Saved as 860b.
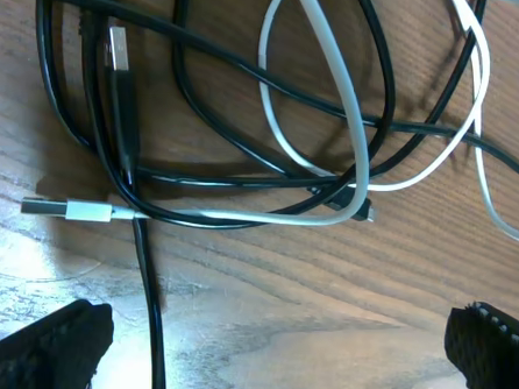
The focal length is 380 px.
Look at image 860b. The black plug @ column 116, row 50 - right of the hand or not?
Nope.
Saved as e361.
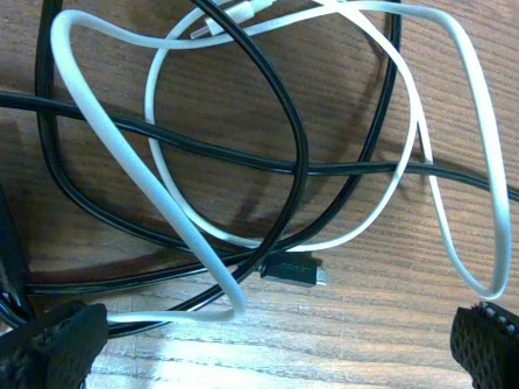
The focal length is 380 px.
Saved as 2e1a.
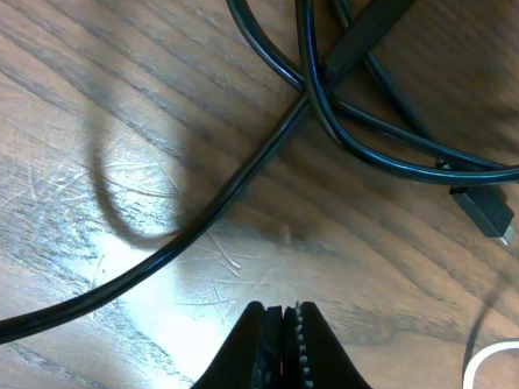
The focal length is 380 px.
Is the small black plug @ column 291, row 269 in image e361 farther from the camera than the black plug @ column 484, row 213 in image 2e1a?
Yep.
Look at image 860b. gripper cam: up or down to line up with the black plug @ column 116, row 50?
Up.
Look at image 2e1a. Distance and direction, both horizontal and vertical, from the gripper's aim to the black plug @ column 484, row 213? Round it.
Right: 6cm, then up: 1cm.
